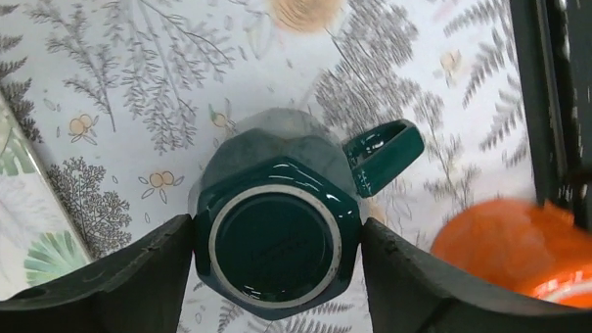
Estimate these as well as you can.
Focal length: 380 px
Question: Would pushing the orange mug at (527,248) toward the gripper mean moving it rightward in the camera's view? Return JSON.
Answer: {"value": "no"}

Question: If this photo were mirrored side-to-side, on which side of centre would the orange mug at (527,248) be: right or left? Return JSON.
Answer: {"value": "left"}

